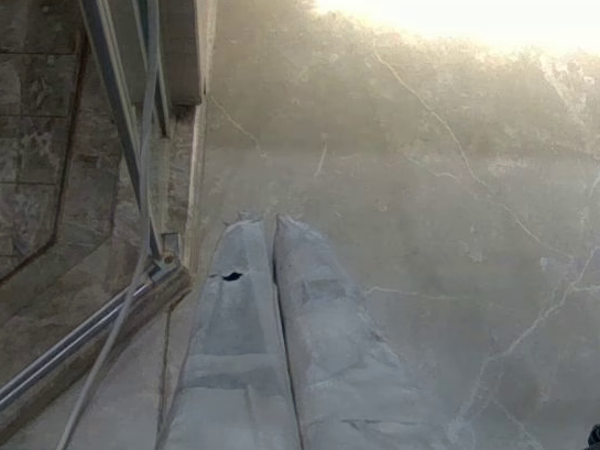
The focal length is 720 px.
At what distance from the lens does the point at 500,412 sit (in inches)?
25.40

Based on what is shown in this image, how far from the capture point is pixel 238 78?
0.78m

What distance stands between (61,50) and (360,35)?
32.7 cm

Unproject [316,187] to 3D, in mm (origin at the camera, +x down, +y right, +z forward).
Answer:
(-35, 14, 728)

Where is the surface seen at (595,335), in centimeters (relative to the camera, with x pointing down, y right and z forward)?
(10.4, 26.9, 68.6)

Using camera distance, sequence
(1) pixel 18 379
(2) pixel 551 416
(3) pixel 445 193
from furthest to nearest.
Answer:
(3) pixel 445 193 > (2) pixel 551 416 > (1) pixel 18 379

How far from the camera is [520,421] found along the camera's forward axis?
643 millimetres

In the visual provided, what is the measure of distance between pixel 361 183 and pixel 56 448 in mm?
390

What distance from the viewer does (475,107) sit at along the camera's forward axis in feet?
2.57

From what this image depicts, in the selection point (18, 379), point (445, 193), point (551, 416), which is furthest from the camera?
point (445, 193)

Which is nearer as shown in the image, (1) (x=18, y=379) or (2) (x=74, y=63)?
(1) (x=18, y=379)

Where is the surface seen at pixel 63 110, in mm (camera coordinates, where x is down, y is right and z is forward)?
(-117, -245, 717)

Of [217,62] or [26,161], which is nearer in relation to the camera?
[26,161]

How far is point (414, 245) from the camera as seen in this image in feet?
2.33

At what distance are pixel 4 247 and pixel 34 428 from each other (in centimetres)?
17.3

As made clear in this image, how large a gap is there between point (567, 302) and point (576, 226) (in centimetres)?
8.2

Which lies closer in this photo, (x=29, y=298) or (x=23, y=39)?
(x=29, y=298)

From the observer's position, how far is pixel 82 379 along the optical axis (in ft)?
1.98

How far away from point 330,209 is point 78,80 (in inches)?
11.68

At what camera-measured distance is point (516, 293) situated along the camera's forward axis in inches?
27.45

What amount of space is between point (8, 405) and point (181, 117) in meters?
0.32

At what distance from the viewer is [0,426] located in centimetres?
55.6

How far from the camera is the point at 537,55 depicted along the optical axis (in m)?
0.82
